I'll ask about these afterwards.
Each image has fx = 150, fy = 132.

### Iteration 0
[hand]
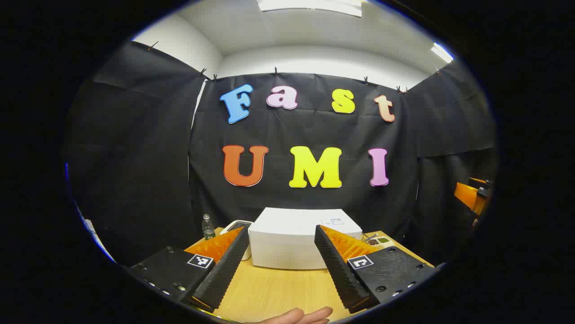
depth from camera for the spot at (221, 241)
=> 10.4 cm
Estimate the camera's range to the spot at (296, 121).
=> 90.9 cm

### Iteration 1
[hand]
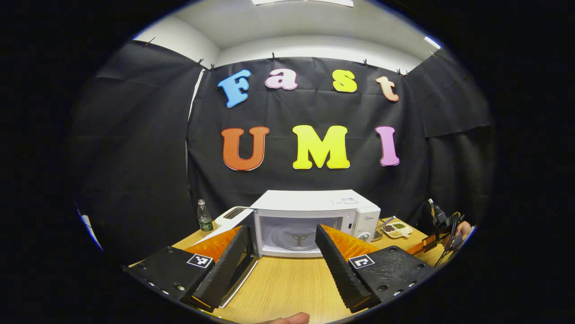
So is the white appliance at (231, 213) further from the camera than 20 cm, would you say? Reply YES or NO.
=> YES
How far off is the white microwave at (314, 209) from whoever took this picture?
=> 36.8 cm
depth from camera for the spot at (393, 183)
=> 72.2 cm

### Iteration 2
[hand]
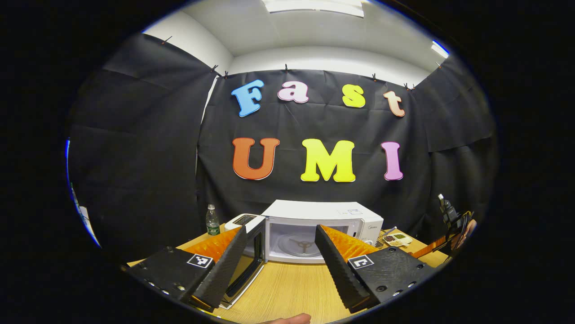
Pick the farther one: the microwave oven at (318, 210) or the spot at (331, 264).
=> the microwave oven at (318, 210)

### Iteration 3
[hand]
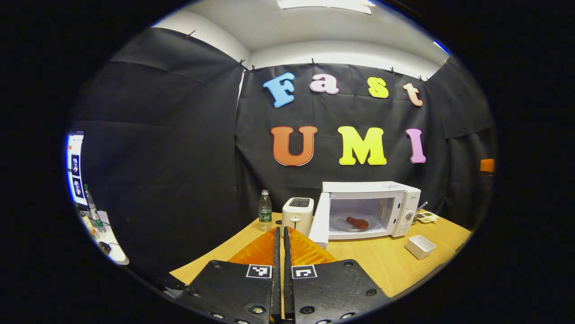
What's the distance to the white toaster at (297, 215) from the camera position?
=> 50.5 cm
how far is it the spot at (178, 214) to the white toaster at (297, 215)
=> 63.4 cm
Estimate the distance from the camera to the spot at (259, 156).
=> 95.3 cm

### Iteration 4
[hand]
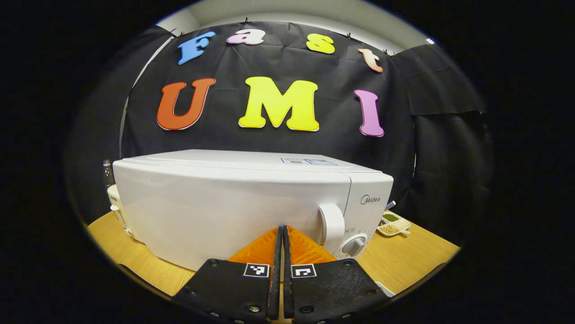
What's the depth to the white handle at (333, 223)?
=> 11.5 cm
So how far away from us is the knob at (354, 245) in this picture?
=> 13.9 cm
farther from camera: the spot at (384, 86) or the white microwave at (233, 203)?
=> the spot at (384, 86)
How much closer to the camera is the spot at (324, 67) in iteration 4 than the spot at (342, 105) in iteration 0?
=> 34.0 cm
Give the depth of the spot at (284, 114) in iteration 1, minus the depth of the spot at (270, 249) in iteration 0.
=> 41.5 cm
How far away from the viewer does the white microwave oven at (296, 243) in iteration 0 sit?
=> 40.0 cm
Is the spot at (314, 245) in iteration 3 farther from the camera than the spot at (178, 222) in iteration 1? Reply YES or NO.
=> NO
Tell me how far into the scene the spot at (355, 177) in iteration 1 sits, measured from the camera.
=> 75.6 cm
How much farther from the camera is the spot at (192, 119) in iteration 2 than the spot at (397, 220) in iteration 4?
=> 43.1 cm
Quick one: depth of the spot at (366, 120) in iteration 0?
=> 87.3 cm
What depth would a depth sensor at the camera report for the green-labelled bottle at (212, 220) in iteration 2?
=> 49.5 cm
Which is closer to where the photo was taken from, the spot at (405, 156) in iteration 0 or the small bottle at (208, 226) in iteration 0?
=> the small bottle at (208, 226) in iteration 0
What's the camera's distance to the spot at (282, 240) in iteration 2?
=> 51.6 cm
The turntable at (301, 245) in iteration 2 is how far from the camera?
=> 48.4 cm
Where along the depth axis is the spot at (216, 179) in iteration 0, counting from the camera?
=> 84.7 cm
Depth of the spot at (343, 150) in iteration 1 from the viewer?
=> 78.1 cm
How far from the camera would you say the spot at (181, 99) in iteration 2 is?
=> 67.1 cm
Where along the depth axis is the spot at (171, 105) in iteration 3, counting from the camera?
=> 51.9 cm
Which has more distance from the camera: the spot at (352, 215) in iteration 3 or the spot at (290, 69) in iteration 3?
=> the spot at (290, 69) in iteration 3
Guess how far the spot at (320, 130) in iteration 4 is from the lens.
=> 57.8 cm
